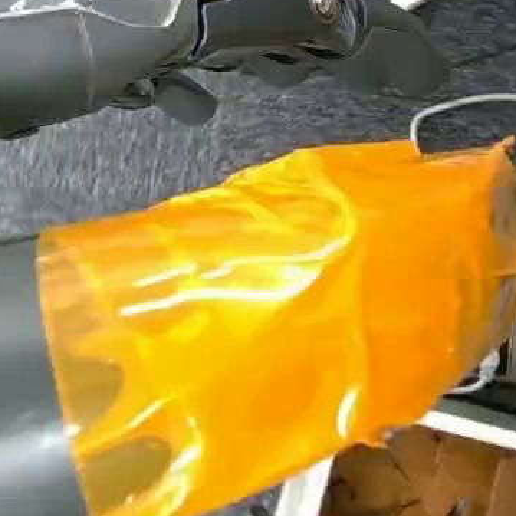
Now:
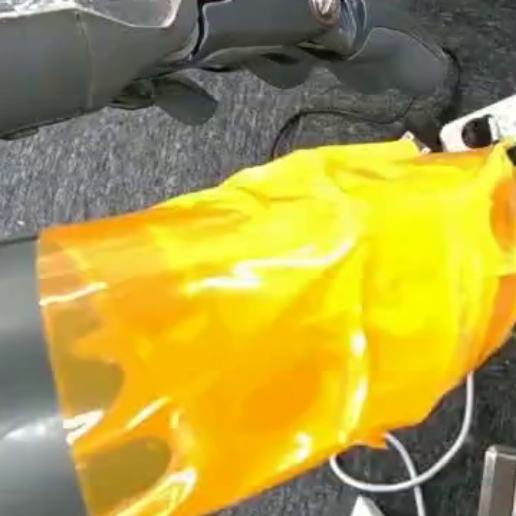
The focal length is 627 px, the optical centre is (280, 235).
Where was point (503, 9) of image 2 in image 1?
out of view
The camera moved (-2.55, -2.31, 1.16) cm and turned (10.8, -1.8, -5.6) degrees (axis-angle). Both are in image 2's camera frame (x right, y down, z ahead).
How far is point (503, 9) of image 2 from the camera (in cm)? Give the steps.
Same point in image 1: out of view, so can't triangulate
Estimated depth ≈ 72.3 cm
